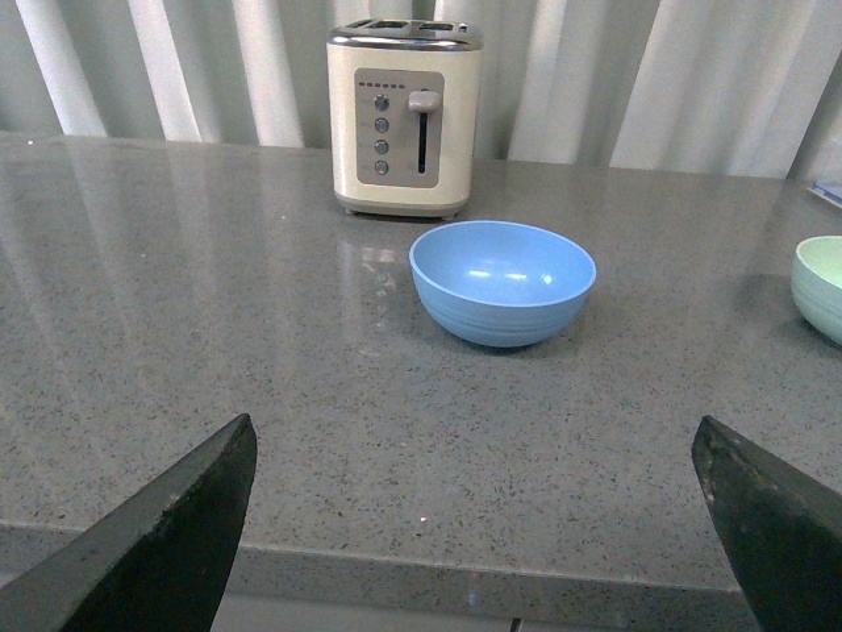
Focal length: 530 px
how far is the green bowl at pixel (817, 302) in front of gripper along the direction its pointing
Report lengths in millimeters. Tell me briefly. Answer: Still 265 mm.
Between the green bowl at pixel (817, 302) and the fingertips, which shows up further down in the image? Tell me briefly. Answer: In the image, the fingertips appear further down.
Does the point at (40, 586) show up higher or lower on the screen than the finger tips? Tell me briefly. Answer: In the picture, the point at (40, 586) appears lower than the finger tips.
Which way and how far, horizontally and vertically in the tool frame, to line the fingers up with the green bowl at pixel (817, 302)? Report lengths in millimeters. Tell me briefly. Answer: The gripper should go 287 mm right and 110 mm down.
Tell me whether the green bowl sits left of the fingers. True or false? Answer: False
